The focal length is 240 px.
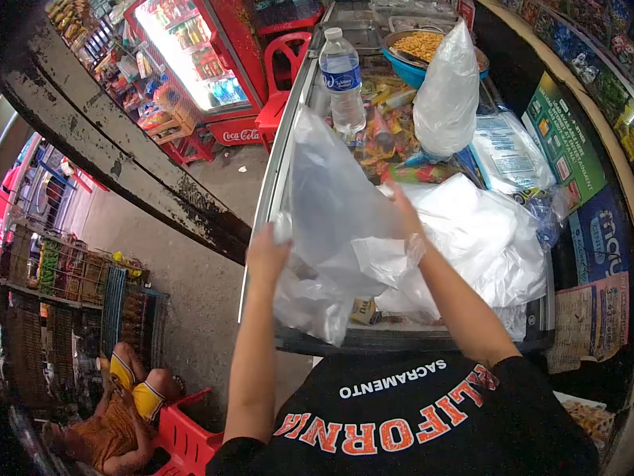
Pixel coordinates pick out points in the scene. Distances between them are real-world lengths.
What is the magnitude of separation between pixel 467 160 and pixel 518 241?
21.7cm

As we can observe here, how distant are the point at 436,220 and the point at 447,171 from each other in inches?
10.44

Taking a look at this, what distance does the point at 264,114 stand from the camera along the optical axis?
54.87 inches

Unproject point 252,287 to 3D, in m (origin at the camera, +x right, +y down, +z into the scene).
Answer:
(-0.096, 0.072, 0.346)

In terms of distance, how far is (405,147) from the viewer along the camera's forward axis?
0.65m

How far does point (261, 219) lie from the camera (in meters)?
0.52

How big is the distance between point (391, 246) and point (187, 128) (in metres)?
1.71

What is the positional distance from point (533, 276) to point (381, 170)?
48.1 centimetres

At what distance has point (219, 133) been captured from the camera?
5.639 feet

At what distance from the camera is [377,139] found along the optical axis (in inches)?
25.57

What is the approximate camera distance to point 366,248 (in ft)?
0.86

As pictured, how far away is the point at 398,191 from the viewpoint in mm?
377

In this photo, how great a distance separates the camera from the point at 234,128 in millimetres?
1654

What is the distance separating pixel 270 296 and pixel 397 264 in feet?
0.61

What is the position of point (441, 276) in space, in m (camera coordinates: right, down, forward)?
(0.160, 0.050, 0.283)

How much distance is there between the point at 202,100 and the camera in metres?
1.42

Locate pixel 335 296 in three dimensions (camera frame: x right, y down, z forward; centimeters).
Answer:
(2.9, 9.4, 38.4)
